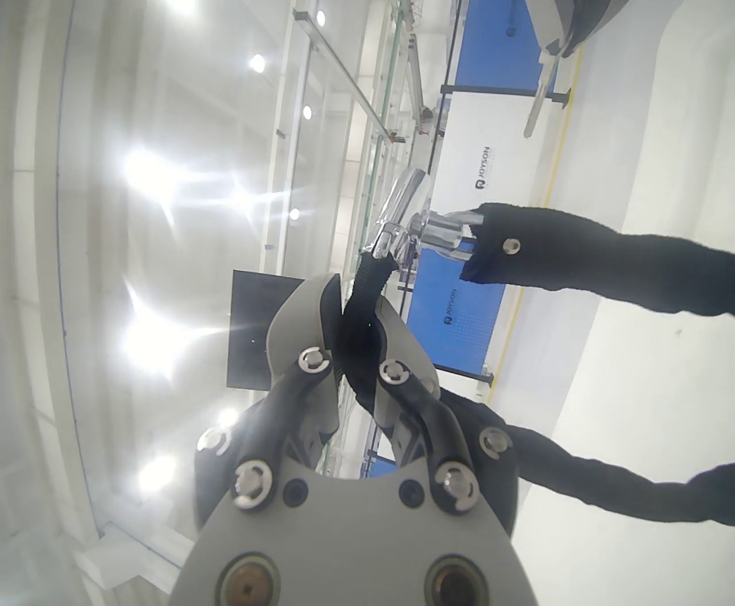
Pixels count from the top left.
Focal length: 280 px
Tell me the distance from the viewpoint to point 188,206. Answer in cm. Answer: 370.4 cm
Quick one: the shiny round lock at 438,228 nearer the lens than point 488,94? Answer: yes
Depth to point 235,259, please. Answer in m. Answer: 4.299 m
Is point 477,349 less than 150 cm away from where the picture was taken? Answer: no
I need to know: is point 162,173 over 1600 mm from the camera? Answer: yes
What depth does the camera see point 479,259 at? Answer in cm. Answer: 11.2 cm
